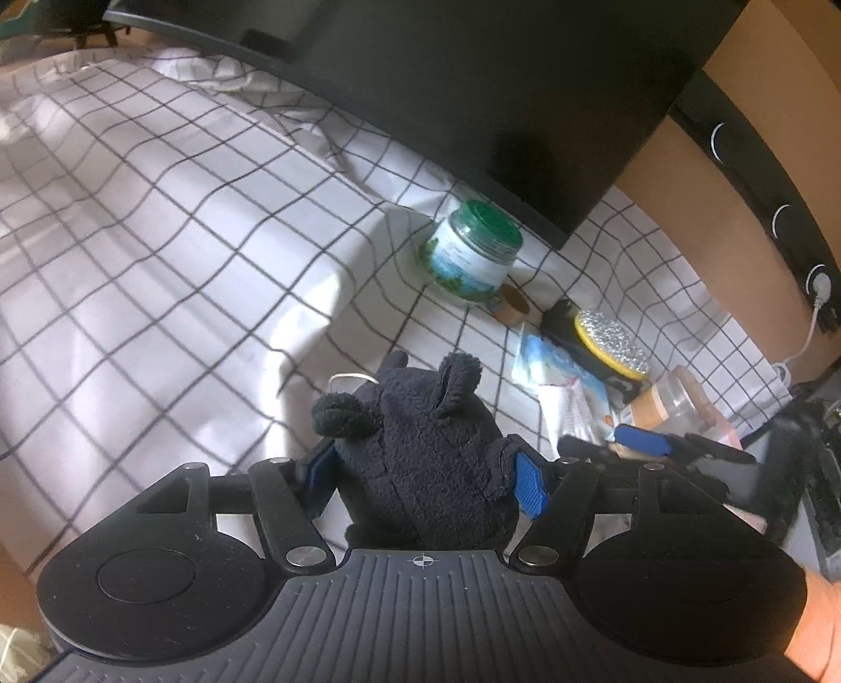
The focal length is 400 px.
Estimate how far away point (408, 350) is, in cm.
31.3
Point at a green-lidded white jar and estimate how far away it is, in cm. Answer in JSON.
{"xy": [468, 257], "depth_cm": 33.9}
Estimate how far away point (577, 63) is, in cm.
27.4
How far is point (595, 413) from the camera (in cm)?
36.5
